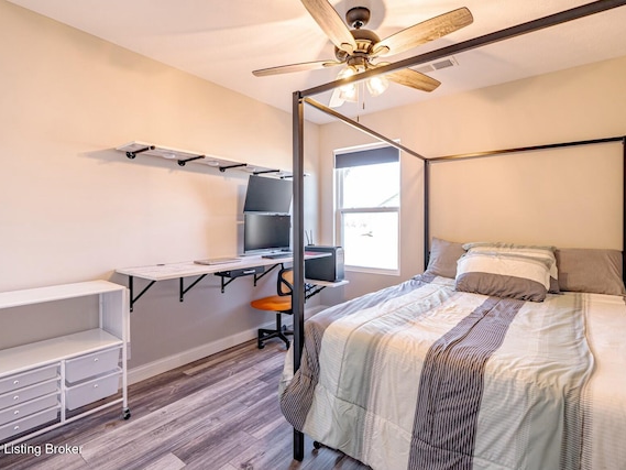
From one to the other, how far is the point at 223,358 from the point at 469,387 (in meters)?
2.25

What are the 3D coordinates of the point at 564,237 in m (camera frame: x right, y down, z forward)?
(2.07, 0.02, 2.67)

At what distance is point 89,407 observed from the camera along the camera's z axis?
208 centimetres

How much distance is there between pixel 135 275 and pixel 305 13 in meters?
1.98

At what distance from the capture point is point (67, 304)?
2.11 metres

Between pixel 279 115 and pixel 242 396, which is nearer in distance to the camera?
pixel 242 396

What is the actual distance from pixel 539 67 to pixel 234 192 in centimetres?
282

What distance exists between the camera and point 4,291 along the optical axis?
188 cm

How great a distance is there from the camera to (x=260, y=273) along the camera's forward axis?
3194 millimetres

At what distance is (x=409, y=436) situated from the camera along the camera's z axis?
127 centimetres

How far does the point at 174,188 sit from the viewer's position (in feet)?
8.89

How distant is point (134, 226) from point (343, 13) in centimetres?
205

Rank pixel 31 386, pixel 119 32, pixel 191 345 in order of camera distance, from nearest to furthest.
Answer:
pixel 31 386
pixel 119 32
pixel 191 345

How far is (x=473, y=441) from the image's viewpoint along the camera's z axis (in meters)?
1.13

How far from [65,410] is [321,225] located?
3065 mm

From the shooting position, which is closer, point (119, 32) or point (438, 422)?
point (438, 422)

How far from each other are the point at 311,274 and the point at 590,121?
2793 millimetres

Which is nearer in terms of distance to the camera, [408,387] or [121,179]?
[408,387]

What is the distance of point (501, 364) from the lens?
1.17 meters

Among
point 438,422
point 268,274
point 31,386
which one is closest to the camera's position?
point 438,422

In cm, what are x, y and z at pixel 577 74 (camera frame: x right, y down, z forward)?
(212, -129, 261)

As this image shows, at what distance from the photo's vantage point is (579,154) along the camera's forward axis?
261cm

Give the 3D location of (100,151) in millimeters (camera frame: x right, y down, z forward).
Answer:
(-1497, -588, 2271)
